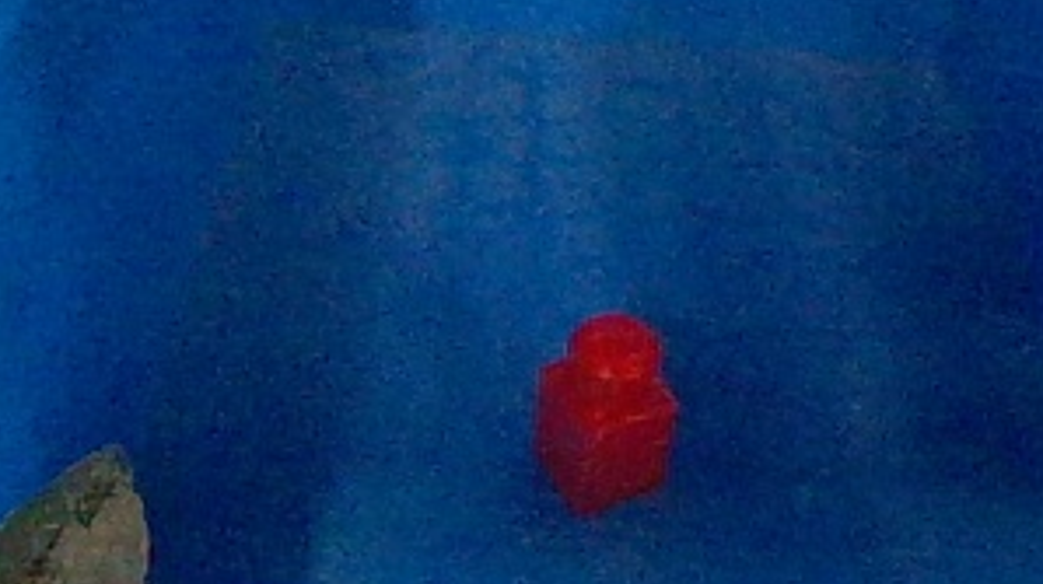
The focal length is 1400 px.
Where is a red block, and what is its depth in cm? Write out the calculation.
Location: (600, 403)
Endpoints: (536, 432), (675, 395)
Apparent size = √((675 - 536)² + (432 - 395)²) = 144 px
True size ≈ 4.3 cm
Distance = focal length · true size / apparent size = 1400 · 4.3 / 144 = 41.8 cm
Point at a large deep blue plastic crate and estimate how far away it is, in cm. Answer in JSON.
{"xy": [435, 5], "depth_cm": 63.9}
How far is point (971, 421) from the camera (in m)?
0.48
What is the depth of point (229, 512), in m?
0.42
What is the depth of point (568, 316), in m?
0.50
